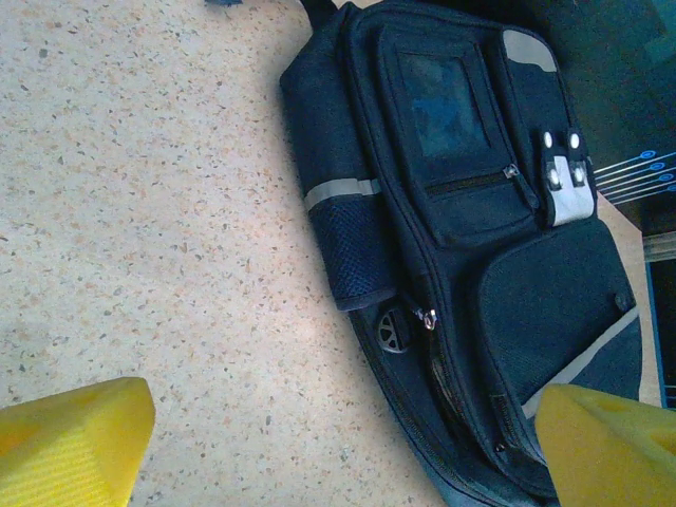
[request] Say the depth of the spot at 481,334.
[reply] about 264 mm
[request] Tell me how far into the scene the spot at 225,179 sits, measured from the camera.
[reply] about 260 mm
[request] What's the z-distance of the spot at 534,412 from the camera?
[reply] about 268 mm
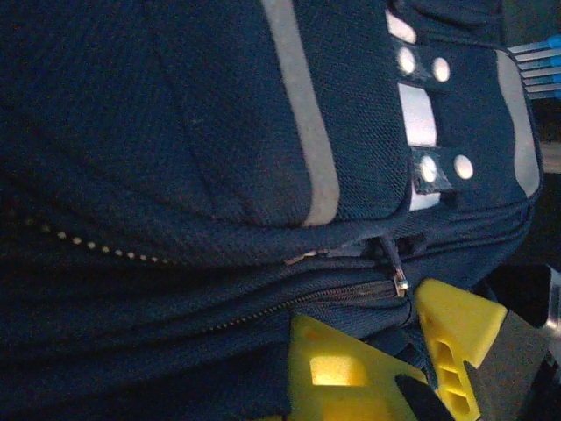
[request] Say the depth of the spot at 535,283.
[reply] about 212 mm
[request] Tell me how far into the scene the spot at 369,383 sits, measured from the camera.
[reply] about 64 mm
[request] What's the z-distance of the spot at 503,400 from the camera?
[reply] about 146 mm
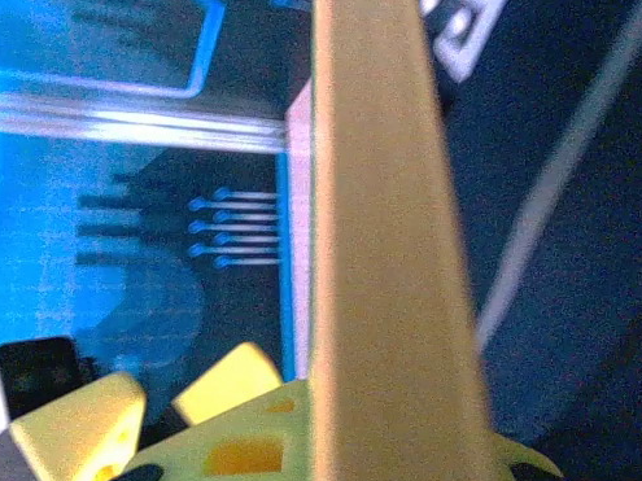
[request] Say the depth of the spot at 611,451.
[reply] about 190 mm
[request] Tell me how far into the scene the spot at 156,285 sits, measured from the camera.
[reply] about 766 mm
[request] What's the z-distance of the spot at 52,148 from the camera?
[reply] about 746 mm
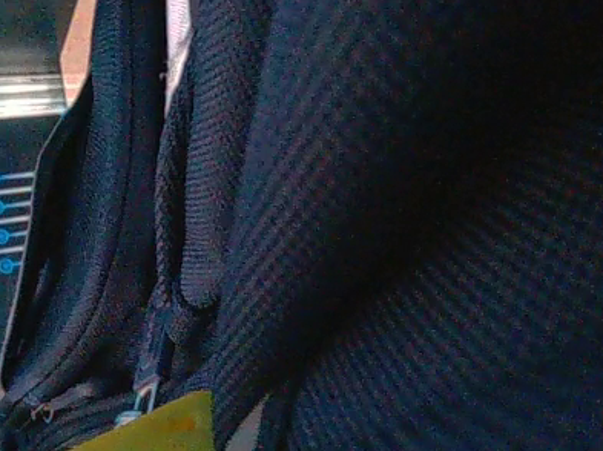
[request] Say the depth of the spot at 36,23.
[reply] about 600 mm
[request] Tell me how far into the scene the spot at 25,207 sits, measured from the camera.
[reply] about 721 mm
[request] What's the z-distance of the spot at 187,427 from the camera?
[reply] about 79 mm
